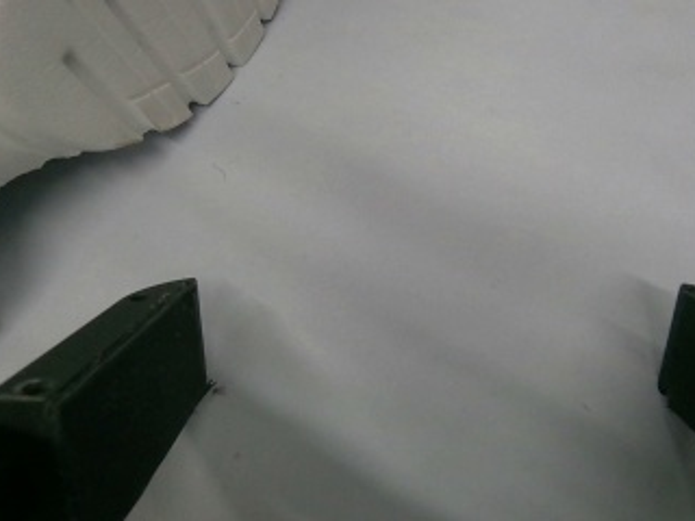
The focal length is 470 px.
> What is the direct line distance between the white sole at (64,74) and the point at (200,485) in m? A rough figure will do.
about 0.10 m
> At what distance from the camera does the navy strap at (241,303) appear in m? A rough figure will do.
not visible
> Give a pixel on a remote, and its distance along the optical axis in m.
remote not visible
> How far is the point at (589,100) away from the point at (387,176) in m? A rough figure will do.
about 0.06 m
